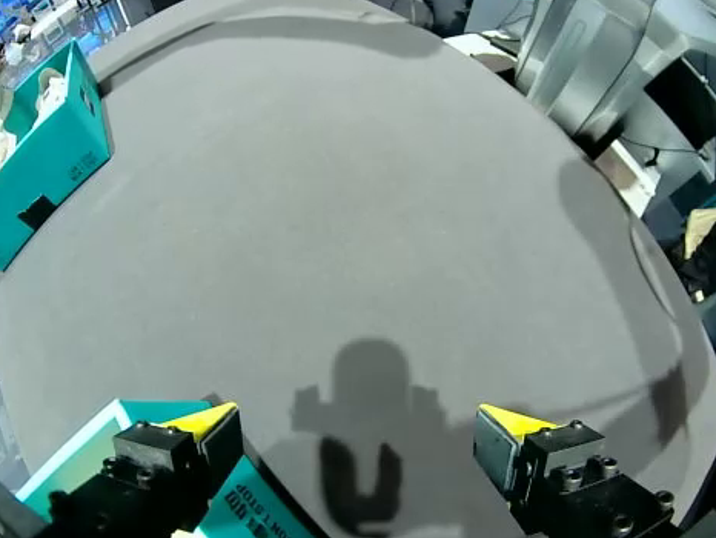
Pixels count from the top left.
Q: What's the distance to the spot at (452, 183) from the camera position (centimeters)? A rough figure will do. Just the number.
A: 37
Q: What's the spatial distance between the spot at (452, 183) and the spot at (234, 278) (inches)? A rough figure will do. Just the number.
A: 11
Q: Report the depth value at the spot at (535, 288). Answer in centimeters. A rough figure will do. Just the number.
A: 32
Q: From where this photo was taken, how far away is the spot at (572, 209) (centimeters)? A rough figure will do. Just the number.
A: 37
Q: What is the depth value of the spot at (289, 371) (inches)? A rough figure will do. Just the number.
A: 11
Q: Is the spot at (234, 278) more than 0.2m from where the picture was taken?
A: yes
